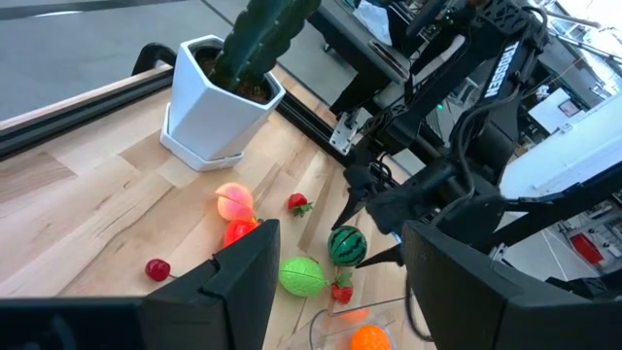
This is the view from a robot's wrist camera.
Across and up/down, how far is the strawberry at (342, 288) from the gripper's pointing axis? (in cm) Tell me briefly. It's 3.1 cm right and 24.8 cm down.
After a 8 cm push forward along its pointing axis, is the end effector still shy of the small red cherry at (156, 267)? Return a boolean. true
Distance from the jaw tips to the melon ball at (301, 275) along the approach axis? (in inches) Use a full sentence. Along the gripper's pointing direction, the melon ball at (301, 275) lies ahead of the fingertips by 9.1 in.
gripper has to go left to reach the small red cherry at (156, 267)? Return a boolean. true
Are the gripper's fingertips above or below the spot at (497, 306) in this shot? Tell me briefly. The gripper's fingertips appear above the spot at (497, 306) in the shot.
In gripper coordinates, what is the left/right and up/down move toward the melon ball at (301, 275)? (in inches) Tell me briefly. It's 1.0 in left and 7.6 in down.
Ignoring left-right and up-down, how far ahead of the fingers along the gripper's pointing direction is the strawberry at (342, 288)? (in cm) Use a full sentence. To be level with the strawberry at (342, 288), the gripper must still advance 27.6 cm.
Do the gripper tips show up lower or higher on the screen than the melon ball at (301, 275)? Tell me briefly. In the picture, the gripper tips appear higher than the melon ball at (301, 275).
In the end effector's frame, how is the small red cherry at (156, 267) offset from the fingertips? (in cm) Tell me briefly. Go 17.0 cm left, 13.8 cm down and 17.0 cm forward.
